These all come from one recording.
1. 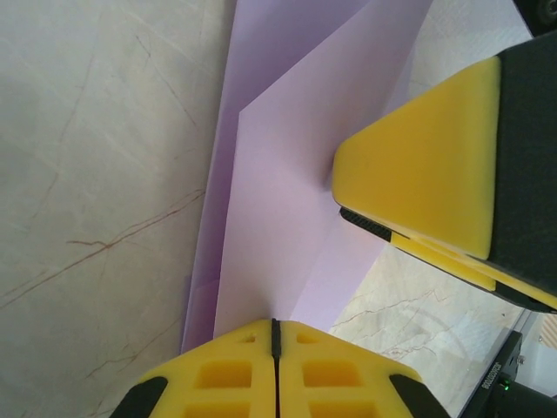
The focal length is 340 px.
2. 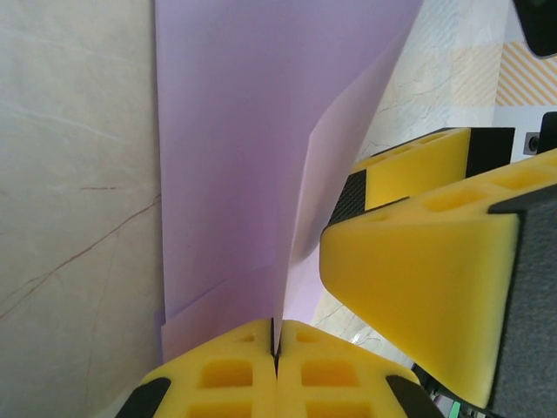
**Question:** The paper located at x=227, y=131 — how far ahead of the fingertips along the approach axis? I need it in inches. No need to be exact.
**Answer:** 1

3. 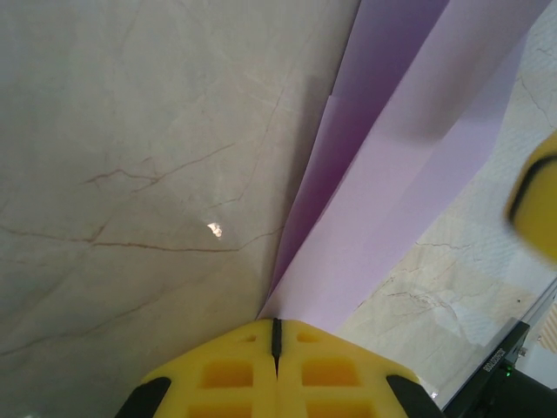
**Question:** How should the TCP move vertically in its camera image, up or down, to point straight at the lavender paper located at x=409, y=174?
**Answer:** up

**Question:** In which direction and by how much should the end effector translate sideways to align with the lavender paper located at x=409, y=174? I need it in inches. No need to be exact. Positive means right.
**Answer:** +2

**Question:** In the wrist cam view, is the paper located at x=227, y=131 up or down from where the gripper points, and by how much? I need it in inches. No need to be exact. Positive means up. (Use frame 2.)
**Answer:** +2

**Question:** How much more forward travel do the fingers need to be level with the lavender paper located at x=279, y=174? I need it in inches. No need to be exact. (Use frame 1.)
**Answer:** 1

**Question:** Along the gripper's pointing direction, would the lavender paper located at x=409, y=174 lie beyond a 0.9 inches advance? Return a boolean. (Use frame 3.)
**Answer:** true

